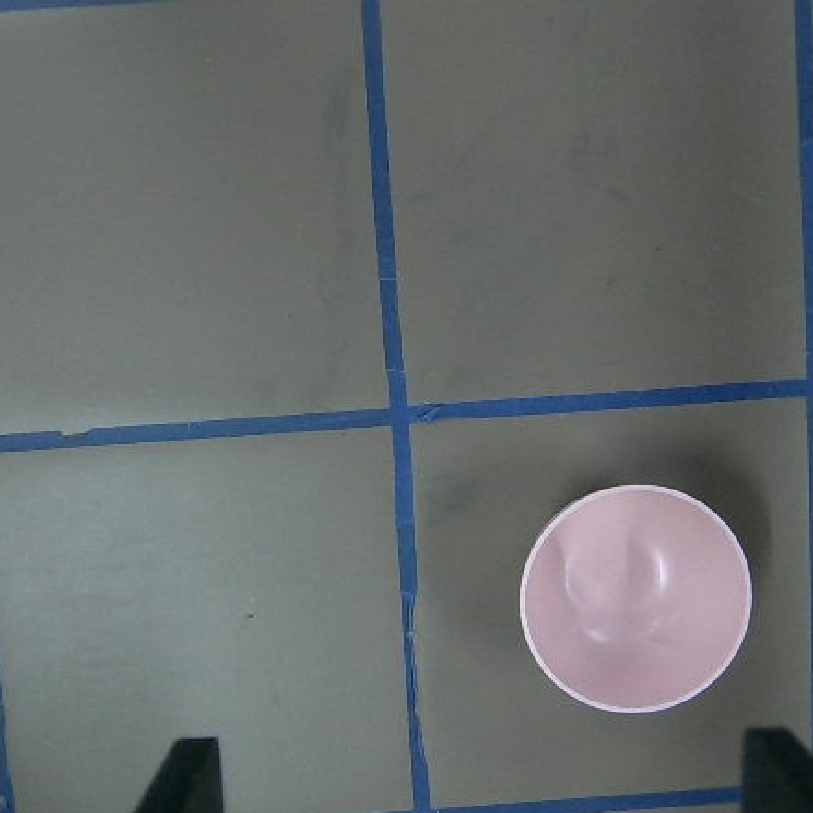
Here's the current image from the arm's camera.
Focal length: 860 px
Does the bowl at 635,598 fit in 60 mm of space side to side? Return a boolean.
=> false
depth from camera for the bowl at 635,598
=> 480 mm
